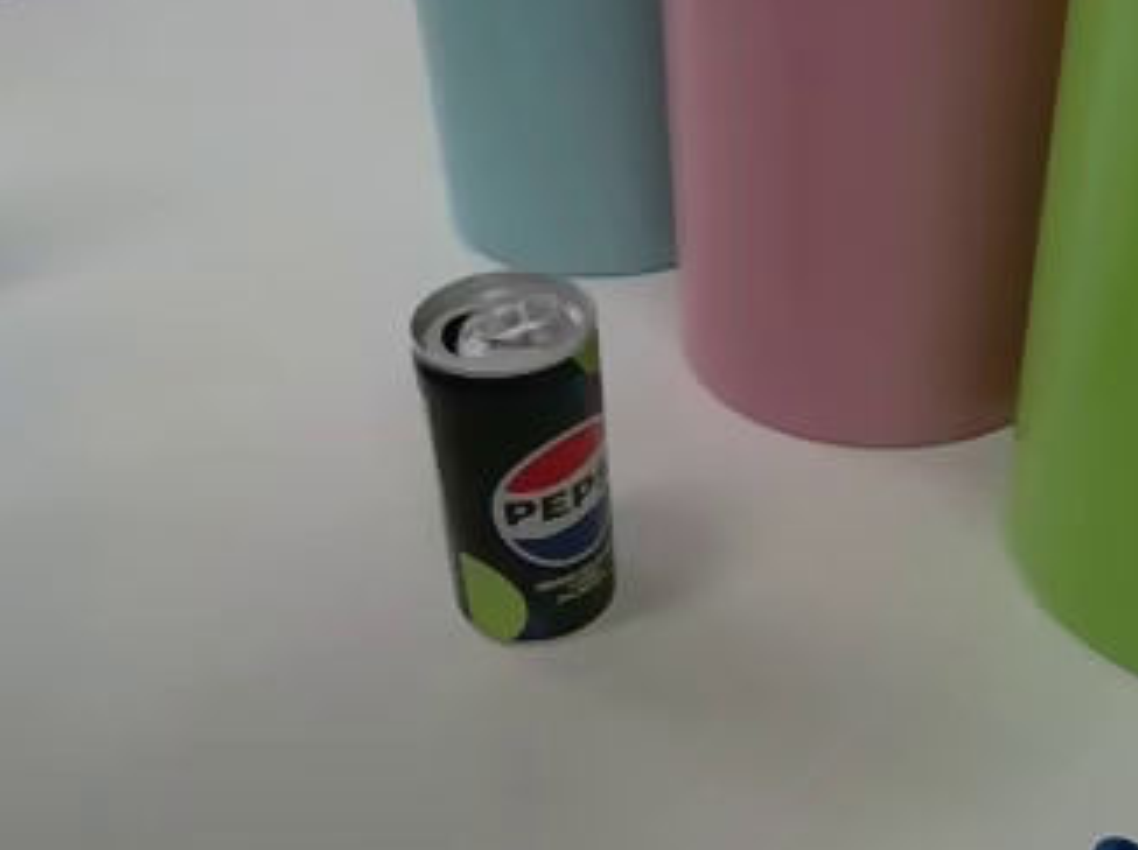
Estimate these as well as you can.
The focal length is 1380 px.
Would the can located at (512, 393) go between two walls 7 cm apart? yep
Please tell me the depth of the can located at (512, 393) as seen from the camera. around 36.3 cm
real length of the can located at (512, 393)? around 10.9 cm
